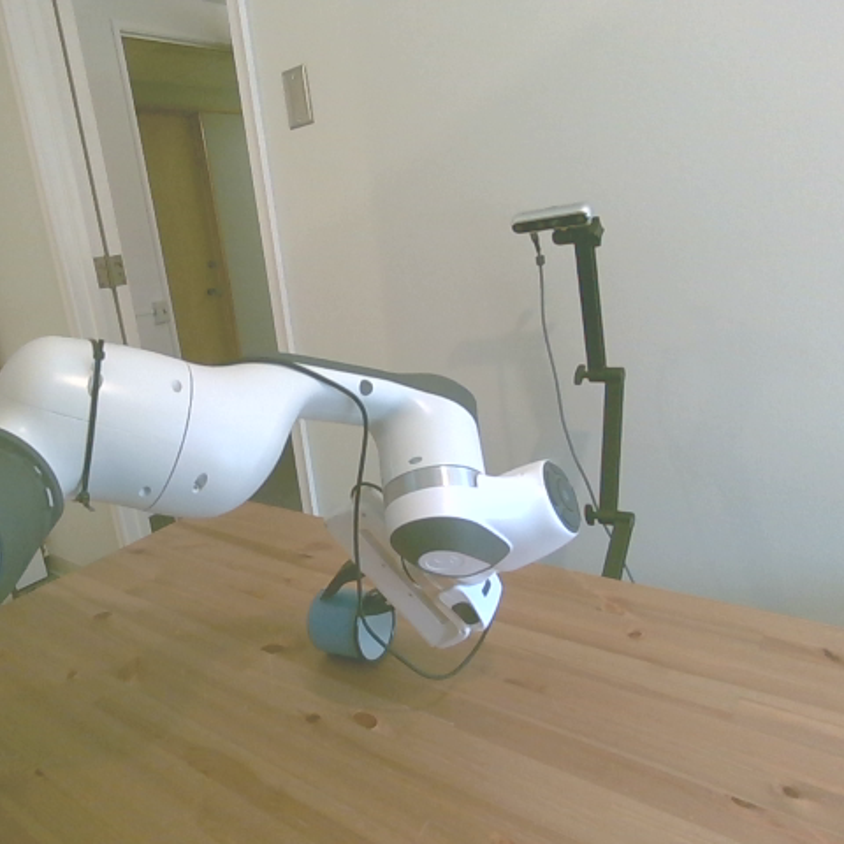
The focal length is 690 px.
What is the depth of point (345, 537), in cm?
74.7
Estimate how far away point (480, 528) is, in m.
0.567
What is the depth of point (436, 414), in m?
0.607
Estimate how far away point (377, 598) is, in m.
0.803
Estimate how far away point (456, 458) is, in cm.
58.7
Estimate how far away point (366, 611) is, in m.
0.801
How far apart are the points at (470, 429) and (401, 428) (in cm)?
6.2
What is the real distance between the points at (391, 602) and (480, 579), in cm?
14.3
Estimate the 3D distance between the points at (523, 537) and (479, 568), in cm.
4.6
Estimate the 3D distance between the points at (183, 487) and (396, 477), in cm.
21.6
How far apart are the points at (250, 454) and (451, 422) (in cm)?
21.9
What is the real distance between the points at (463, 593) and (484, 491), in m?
0.148
